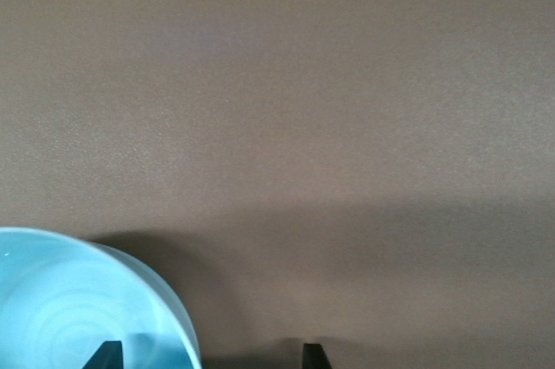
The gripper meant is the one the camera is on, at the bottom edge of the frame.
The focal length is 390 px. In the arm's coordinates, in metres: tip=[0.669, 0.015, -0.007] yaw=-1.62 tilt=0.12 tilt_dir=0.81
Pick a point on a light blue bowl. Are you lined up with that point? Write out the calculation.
Light blue bowl: pixel (19, 303)
Spot straight below the gripper: (215, 358)
Offset right in the image: about -0.076 m
Offset up in the image: about 0.026 m
Image right, in the arm's axes = (cos(yaw), sin(yaw)) = (cos(-1.62), sin(-1.62)) = (-0.049, -0.999)
Image up, in the arm's axes = (-sin(yaw), cos(yaw)) = (0.999, -0.049)
Move = offset right * image right + offset up * image up = -0.076 * (-0.049, -0.999) + 0.026 * (0.999, -0.049) = (0.030, 0.075) m
Goal = tip + move = (0.669, 0.015) + (0.030, 0.075) = (0.699, 0.090) m
Distance to move = sqrt(0.030^2 + 0.075^2) = 0.081 m
Lined up (within 0.02 m)? 0.081 >= 0.02, so no
